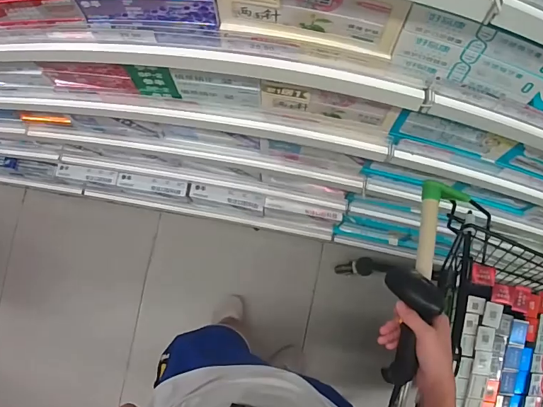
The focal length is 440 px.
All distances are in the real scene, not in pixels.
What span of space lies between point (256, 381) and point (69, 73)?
0.62 meters

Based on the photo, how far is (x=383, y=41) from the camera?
0.52 metres

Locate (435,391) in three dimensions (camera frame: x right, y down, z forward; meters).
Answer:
(0.214, 0.224, 0.482)

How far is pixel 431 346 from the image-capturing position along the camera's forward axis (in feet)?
1.66

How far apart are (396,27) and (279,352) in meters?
1.16

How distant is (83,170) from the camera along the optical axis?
129.7 cm

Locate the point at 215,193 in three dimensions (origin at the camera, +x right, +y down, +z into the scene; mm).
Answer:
(-166, -31, 1295)

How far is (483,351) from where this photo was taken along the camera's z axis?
86.1 cm

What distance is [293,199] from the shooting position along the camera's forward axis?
4.002 ft

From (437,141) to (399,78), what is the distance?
7.91 inches

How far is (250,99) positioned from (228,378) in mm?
453

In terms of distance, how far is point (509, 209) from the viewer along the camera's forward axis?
3.068 ft

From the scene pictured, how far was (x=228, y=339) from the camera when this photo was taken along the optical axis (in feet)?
2.56

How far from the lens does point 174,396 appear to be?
1.787 ft

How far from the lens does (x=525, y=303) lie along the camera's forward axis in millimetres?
871

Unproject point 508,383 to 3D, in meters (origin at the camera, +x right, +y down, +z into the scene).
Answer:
(0.568, 0.388, 0.840)
